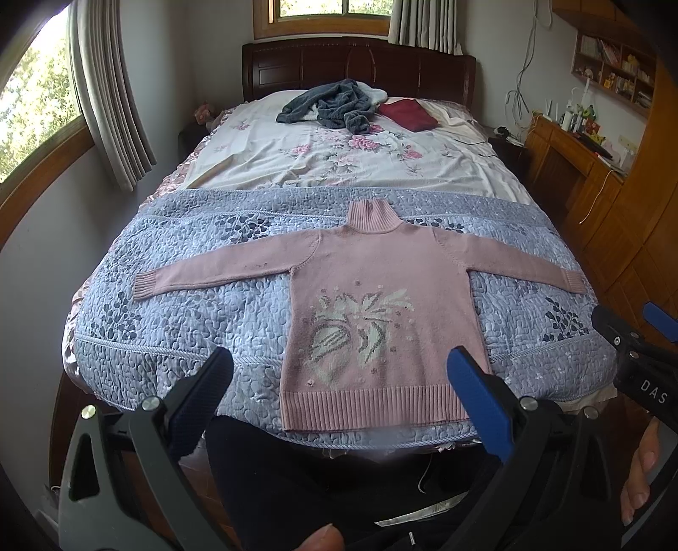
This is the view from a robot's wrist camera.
Measure how far the grey quilt @ 344,106 and the pink sweater @ 380,289 are from each other. [cm]
Answer: 117.9 centimetres
Could you tell me whether the ribbed collar @ 368,215 would fit into a gap 7 centimetres wide?
Answer: No
Say the depth of the pink sweater @ 380,289. [cm]
Answer: 60.4 centimetres
Check which of the grey quilt @ 344,106 and the ribbed collar @ 368,215 is farther from the camera.
Answer: The grey quilt
What is the depth value of the dark red cloth @ 408,113 (cm)?
Answer: 131.8 centimetres
The dark red cloth @ 408,113 to the ribbed collar @ 368,215, how far (cm)?
Answer: 100.3 centimetres
